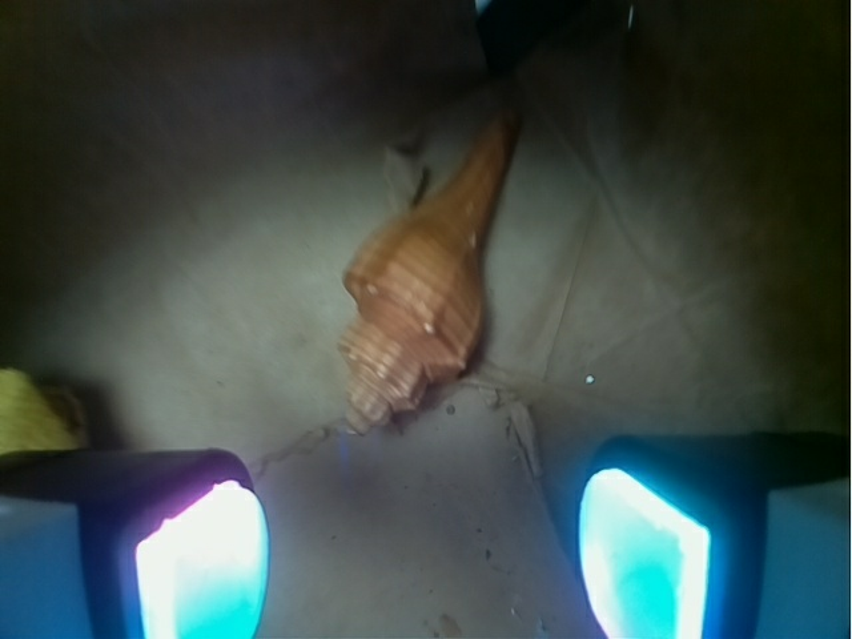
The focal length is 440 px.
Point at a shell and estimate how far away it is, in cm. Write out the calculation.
Location: (413, 278)
Edges: (354, 257), (481, 281)
Size in pixels = sqrt((481 - 354)^2 + (281 - 257)^2) = 129 px
Real size ≈ 2.9 cm
Distance from the camera = focal length * real size / size in pixels = 440 * 2.9 / 129 = 9.9 cm
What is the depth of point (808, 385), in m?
0.096
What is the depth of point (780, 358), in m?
0.100
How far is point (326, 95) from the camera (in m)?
0.114
